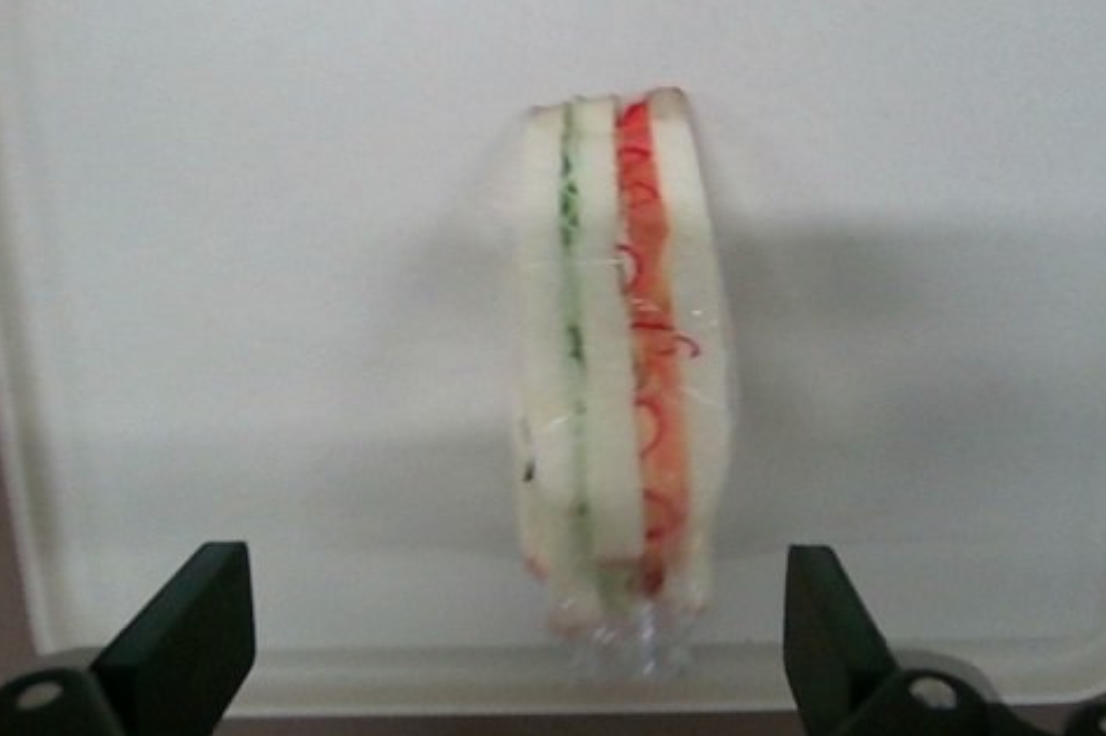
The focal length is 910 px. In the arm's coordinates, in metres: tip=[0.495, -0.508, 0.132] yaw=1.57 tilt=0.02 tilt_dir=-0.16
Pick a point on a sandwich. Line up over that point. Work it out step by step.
Sandwich: at (618, 396)
Spot straight below the gripper: (539, 457)
Error right in the picture ≈ 0.018 m
Error up in the picture ≈ 0.012 m
Picture right, in the arm's axes = (cos(yaw), sin(yaw)) = (cos(1.57), sin(1.57)) = (0.001, 1.000)
Picture up, in the arm's axes = (-sin(yaw), cos(yaw)) = (-1.000, 0.001)
Move = error right * picture right + error up * picture up = 0.018 * (0.001, 1.000) + 0.012 * (-1.000, 0.001) = (-0.012, 0.018) m
Target = tip + move = (0.495, -0.508) + (-0.012, 0.018) = (0.483, -0.490) m
Length of the move = sqrt((-0.012)^2 + 0.018^2) = 0.022 m
Already lined up (within 0.02 m)? 0.022 >= 0.02, so no
